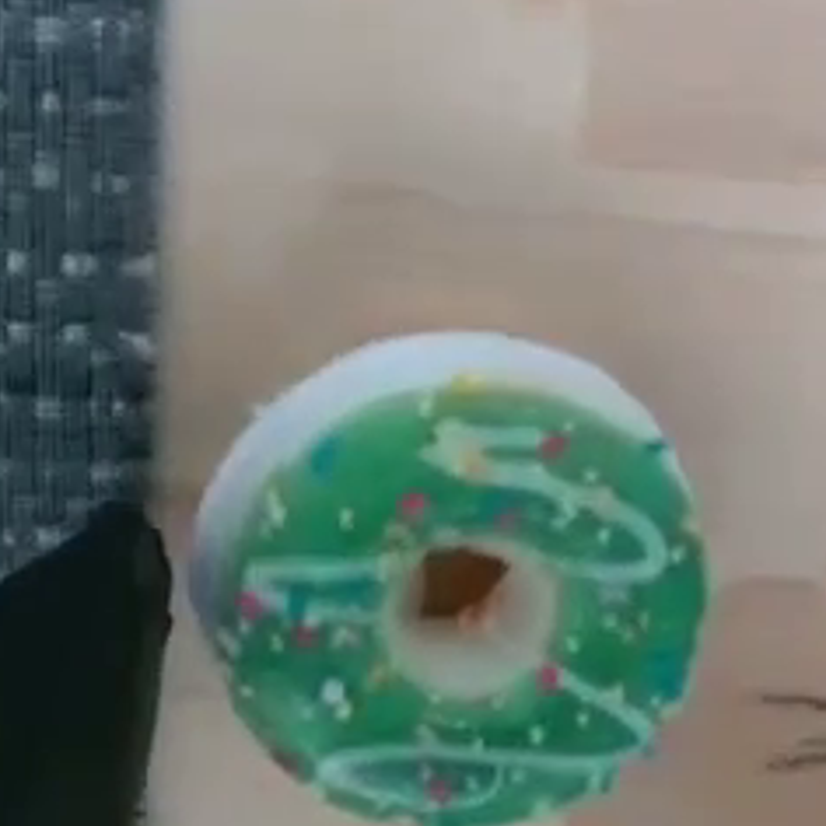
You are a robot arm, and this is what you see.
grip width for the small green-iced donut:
4.6 cm
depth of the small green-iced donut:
11.2 cm
